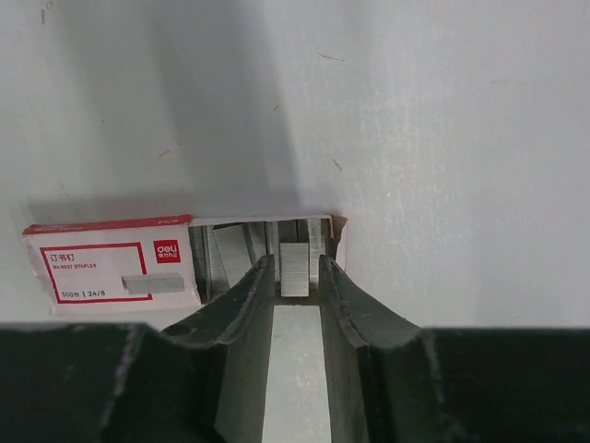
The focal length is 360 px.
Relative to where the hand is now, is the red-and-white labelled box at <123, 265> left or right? Left.
